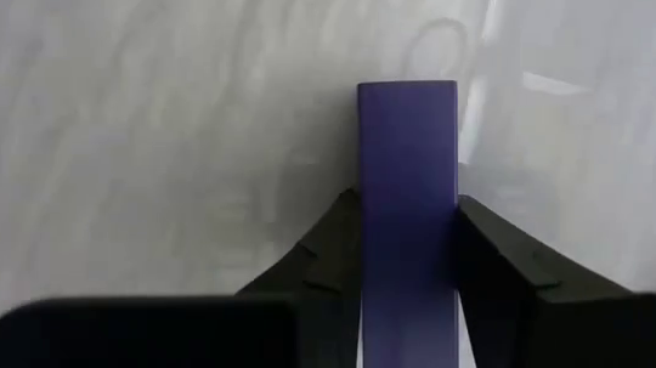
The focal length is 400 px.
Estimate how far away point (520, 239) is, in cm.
7.8
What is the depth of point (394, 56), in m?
0.101
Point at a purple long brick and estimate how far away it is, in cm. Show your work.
Pixel: (407, 111)
Opposite edges: (363, 225), (449, 224)
Span in pixels = √((449 − 363)² + (225 − 224)²) = 86 px
Physical span ≈ 2.0 cm
Depth = focal length × physical span / span in pixels = 400 × 2.0 / 86 = 9.3 cm
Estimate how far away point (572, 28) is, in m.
0.101
